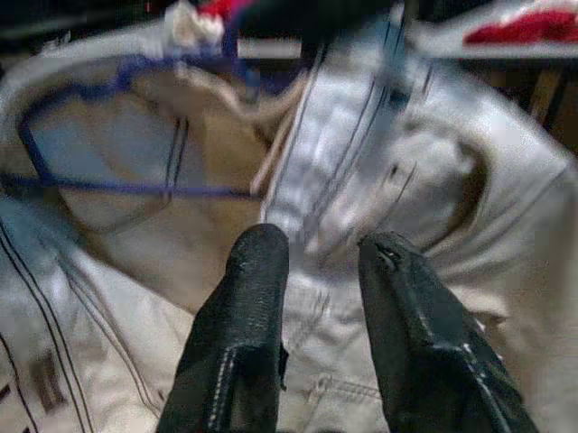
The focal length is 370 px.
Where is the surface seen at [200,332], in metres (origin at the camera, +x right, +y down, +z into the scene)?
(-0.016, 0.020, 0.064)

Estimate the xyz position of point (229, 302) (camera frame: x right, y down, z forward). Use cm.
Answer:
(-1.1, 1.6, 6.7)

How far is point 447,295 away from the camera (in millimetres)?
69

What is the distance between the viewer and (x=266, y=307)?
6.7cm

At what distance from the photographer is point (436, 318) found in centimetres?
6.3

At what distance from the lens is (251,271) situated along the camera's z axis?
0.242ft

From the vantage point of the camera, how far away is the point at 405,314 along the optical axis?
66 millimetres

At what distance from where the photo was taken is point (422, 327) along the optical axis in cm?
6.1

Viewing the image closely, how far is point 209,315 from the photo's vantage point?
6.6 centimetres

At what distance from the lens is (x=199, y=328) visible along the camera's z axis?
6.4 centimetres

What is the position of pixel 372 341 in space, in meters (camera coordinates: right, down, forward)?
(0.019, 0.029, 0.083)

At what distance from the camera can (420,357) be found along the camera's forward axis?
0.199 ft
